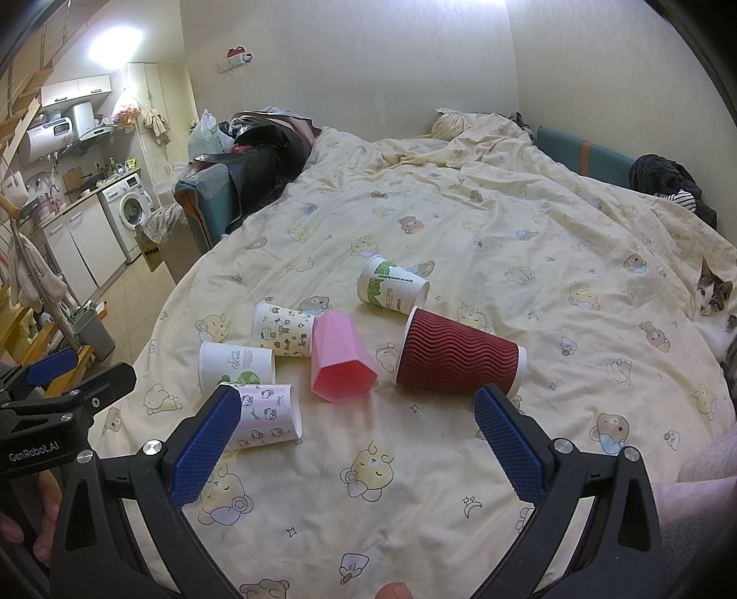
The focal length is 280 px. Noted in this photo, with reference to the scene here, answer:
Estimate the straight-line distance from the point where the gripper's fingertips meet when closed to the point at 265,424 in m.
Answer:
0.141

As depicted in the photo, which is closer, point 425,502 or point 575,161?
point 425,502

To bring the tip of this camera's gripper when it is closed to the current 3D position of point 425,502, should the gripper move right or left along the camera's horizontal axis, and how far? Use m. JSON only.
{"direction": "right", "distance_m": 0.057}

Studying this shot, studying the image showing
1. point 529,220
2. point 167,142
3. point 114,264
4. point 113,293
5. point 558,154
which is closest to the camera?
point 529,220

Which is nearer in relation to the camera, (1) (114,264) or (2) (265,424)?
(2) (265,424)

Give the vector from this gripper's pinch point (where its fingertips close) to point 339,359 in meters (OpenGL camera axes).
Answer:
(-0.019, -0.015, -0.142)

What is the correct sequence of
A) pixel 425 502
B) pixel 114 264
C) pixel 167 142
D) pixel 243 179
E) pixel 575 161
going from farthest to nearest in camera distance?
pixel 167 142, pixel 114 264, pixel 575 161, pixel 243 179, pixel 425 502

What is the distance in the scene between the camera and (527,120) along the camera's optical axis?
1207 millimetres

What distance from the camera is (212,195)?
60.2cm

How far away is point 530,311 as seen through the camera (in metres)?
0.350

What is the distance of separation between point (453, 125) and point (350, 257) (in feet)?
3.574

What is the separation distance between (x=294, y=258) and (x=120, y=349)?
4.710 feet

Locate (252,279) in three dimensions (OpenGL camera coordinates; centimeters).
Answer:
(-19.0, 4.9, -48.7)

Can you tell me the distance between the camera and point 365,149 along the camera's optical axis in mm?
1156

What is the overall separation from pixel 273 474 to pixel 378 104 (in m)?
1.741

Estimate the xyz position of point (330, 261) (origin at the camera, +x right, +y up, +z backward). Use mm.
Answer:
(-51, 83, -522)

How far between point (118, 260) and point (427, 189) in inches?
107.38

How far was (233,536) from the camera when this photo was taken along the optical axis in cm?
17.2

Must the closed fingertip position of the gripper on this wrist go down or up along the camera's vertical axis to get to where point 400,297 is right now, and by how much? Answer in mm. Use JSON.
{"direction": "up", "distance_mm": 49}

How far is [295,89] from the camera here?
49.46 inches

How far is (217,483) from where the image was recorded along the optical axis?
20.4 cm

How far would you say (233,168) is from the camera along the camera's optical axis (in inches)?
27.33

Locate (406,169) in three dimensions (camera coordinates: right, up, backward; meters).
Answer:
(0.191, 0.535, -1.003)

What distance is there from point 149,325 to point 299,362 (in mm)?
1489

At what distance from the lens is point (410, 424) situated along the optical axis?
0.264m

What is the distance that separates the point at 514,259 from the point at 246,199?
2.343ft

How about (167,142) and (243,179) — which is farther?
(167,142)
